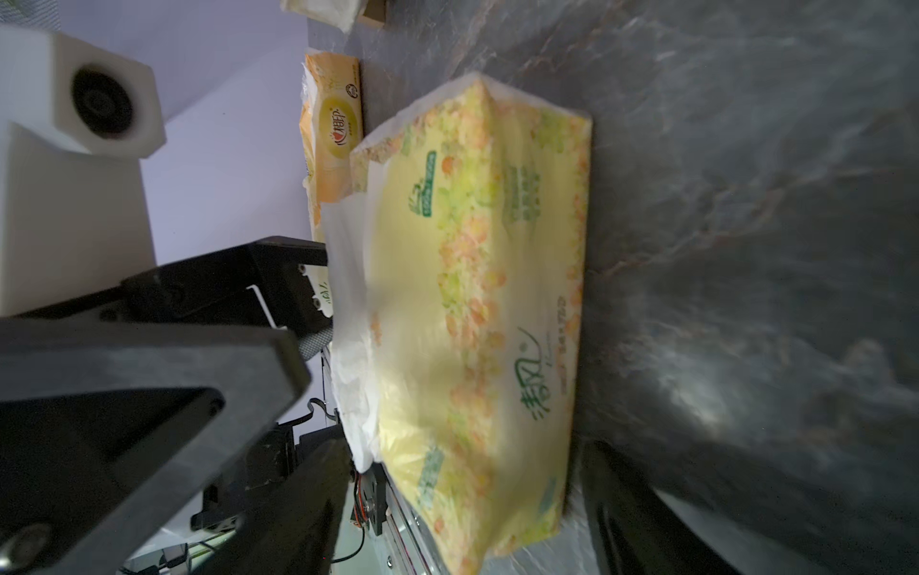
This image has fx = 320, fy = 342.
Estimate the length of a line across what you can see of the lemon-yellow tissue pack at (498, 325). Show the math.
Actual span ≈ 6.8 cm
Edge pixels: (369, 319), (579, 329)
Apparent span = √((579 − 369)² + (329 − 319)²) = 210 px
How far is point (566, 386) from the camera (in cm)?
9.3
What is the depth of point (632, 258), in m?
0.08
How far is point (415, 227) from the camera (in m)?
0.09
